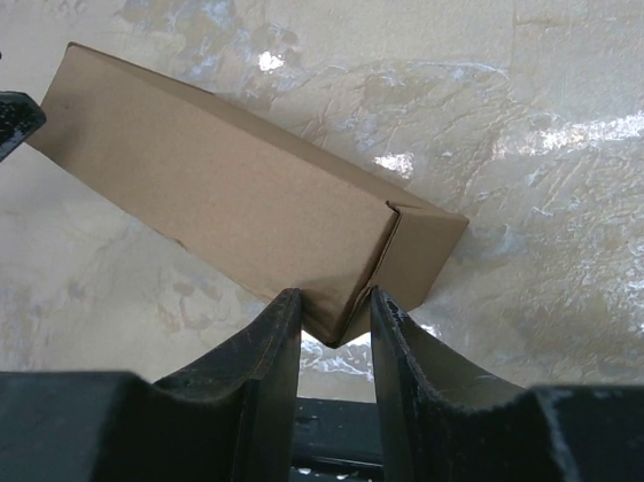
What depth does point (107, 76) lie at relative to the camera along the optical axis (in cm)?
19.7

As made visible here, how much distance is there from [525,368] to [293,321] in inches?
5.32

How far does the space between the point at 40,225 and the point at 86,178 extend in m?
0.230

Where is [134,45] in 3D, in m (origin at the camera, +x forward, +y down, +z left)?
(0.323, -0.138, 0.132)

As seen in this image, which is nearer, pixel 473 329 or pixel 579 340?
pixel 579 340

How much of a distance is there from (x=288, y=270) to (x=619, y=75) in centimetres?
15.8

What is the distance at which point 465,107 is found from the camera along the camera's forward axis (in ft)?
0.694

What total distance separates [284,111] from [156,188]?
10.8 centimetres

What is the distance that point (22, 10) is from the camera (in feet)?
1.281

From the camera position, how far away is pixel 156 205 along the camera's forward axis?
0.586ft

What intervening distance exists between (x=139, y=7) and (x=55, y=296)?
0.235 m

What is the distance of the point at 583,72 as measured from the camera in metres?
0.186

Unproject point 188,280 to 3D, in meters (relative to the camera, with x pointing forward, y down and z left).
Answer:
(0.302, 0.026, 0.088)

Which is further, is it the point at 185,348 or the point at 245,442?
the point at 185,348

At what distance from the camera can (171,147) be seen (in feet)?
0.579

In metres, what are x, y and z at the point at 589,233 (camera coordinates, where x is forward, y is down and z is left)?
(0.187, -0.003, -0.114)

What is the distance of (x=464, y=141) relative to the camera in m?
0.212

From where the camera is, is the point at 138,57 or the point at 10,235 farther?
the point at 10,235

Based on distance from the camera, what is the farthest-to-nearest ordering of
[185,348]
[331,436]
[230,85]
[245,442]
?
[185,348]
[230,85]
[331,436]
[245,442]

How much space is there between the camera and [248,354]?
0.298 ft

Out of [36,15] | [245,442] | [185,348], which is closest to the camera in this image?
[245,442]

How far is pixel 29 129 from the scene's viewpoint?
0.586 feet

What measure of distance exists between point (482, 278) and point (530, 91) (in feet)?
0.286
